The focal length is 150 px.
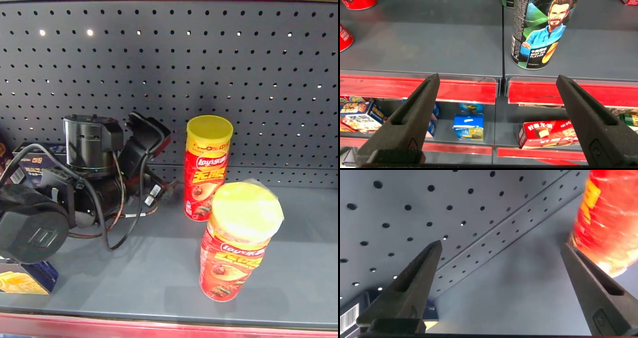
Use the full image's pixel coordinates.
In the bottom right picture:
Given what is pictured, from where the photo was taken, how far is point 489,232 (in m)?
0.197

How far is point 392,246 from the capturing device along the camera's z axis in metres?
0.146

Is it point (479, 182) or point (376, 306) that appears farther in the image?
point (479, 182)

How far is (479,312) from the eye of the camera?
0.711ft

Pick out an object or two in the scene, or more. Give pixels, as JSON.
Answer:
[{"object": "red can", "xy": [611, 216]}]

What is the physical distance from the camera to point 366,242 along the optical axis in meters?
0.131

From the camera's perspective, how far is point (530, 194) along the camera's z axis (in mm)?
181

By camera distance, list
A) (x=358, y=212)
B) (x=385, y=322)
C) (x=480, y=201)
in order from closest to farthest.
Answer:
(x=385, y=322) → (x=358, y=212) → (x=480, y=201)

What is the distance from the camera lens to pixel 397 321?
62 millimetres

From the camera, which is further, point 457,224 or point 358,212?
point 457,224

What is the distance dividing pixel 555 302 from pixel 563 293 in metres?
0.016

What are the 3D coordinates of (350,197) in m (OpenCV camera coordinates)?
(-0.093, -0.038, 0.103)

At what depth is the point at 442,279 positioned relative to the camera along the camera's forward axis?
22.1 cm

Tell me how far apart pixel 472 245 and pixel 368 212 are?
11.1cm

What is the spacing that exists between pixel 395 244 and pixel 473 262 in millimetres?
106

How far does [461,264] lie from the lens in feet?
0.714

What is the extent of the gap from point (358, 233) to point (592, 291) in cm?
17.1

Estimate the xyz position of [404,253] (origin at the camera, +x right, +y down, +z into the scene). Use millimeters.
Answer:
(-87, -1, 159)
